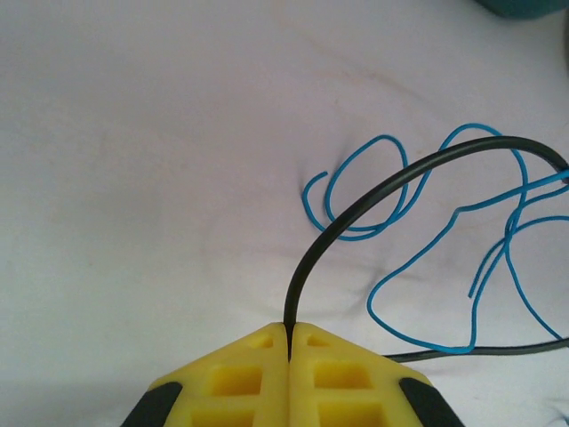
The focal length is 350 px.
[request] Distance of the table @ (x=134, y=178) relative to pixel (x=400, y=334), in millimetres? Number only.
[reply] 128
[request] The table @ (x=134, y=178) — depth, in millimetres? Number only.
[reply] 112
[request] camera distance: pixel (x=400, y=334) less than pixel (x=129, y=110)? Return a boolean.
[reply] False
[request] Guess how far pixel (x=458, y=170) is from the lens. In millimetres, please. Number only.
[reply] 179
[request] Pixel (x=69, y=228) and pixel (x=439, y=58): how much farther off is the second one, in millimetres? Number only.
[reply] 71
[request] How far off is pixel (x=162, y=287) from whoever took this picture, in millimetres? Number only.
[reply] 115
[request] i need the depth for pixel (x=467, y=310)
In millimetres, please. Number only.
[reply] 178
[request] What is the Euclidean distance between pixel (x=439, y=58) and pixel (x=69, y=228), in millimetres? Number only.
[reply] 180
